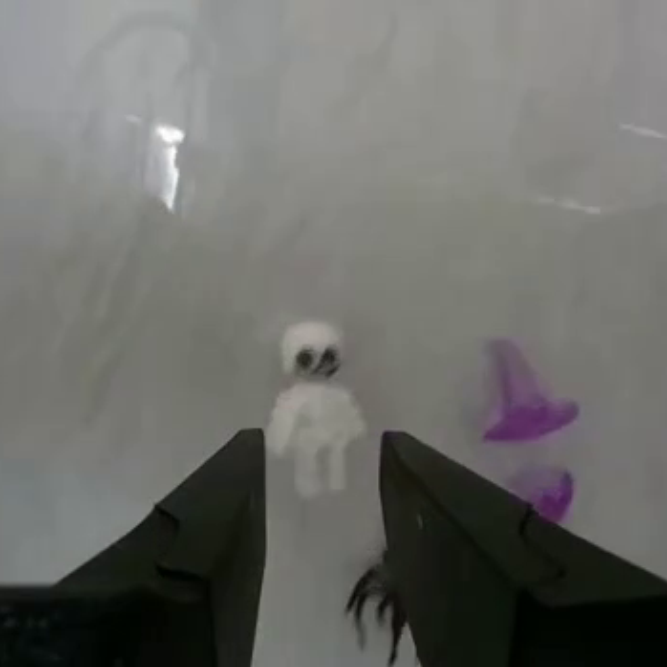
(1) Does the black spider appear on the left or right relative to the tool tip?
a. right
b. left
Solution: a.
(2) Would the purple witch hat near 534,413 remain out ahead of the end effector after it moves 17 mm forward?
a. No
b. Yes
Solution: b.
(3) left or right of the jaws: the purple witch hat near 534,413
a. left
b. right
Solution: b.
